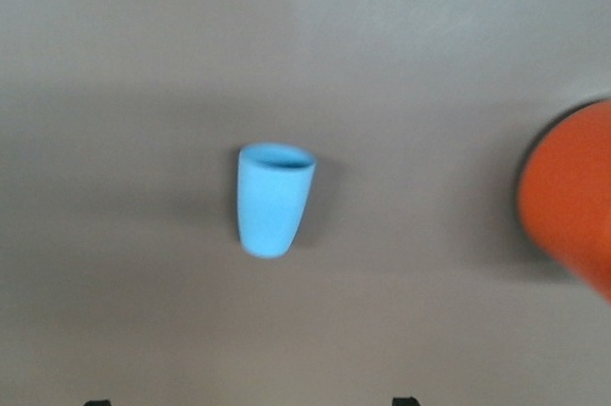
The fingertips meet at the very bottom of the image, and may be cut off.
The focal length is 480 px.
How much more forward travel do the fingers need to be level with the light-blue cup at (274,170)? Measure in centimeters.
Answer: 30.6 cm
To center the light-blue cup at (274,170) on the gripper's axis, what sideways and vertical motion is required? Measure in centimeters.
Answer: right 0.4 cm, up 8.5 cm
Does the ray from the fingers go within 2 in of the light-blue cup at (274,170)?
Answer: no
